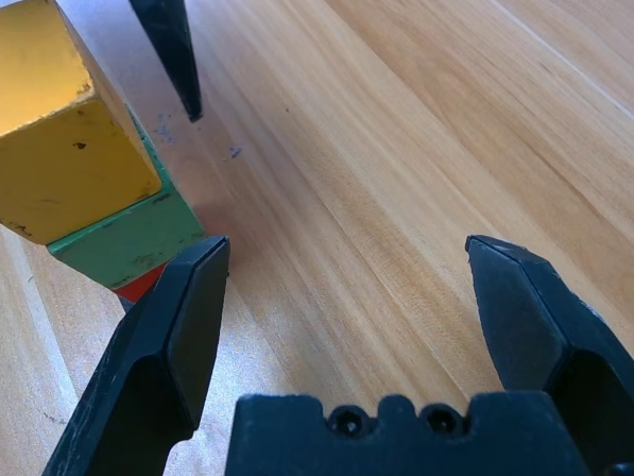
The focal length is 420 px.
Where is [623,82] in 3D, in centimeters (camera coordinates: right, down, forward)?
(17.0, -8.6, 23.4)

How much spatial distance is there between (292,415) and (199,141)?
0.624 ft

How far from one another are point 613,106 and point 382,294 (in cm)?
16.6

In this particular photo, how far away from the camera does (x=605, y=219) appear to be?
20.2 centimetres

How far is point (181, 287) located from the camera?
0.294ft

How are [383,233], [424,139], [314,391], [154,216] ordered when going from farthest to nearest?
[424,139] > [383,233] > [314,391] > [154,216]

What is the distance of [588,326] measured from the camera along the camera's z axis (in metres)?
0.081

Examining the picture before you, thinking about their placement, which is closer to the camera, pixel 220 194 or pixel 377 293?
pixel 377 293

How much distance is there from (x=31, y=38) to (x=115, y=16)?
0.209 metres

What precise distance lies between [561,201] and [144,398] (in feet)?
0.671

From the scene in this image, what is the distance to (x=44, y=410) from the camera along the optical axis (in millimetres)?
170

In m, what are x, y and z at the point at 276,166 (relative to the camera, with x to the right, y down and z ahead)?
(-0.021, -0.037, 0.217)

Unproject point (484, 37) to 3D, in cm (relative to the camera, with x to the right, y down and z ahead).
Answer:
(10.0, -11.9, 24.9)

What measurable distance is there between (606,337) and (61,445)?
0.096 m

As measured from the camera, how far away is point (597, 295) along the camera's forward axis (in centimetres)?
18.7

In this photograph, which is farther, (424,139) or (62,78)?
(424,139)

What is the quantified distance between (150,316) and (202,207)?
0.131 meters

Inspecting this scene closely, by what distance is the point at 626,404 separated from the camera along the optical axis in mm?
70

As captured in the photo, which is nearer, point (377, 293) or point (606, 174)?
point (377, 293)

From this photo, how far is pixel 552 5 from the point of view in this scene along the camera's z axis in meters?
0.258

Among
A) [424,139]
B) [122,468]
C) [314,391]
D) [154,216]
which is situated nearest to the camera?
[122,468]

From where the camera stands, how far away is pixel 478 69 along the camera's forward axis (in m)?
0.240

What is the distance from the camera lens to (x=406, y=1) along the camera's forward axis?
0.263 m
